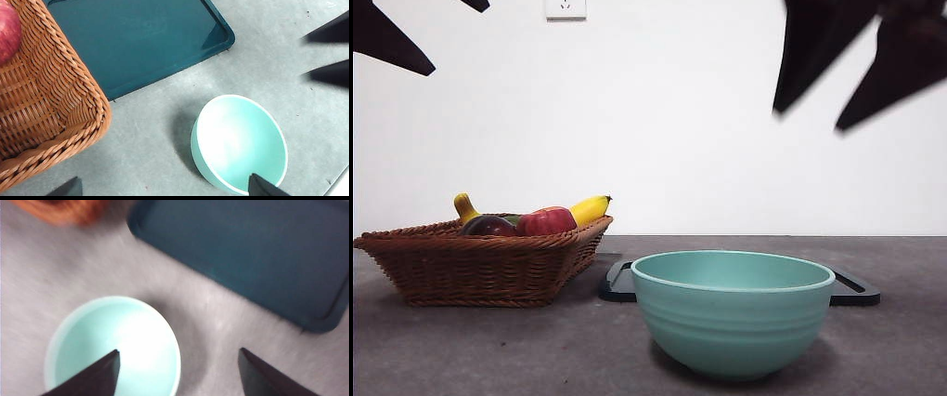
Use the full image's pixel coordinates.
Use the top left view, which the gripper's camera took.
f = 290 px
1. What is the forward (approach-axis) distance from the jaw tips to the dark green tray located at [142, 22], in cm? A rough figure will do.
34 cm.
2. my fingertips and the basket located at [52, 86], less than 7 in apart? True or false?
False.
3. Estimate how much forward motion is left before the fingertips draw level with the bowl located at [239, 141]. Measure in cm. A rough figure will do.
26 cm.
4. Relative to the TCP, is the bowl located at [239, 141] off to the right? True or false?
True.
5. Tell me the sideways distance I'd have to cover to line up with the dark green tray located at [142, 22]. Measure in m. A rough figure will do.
Left 0.03 m.
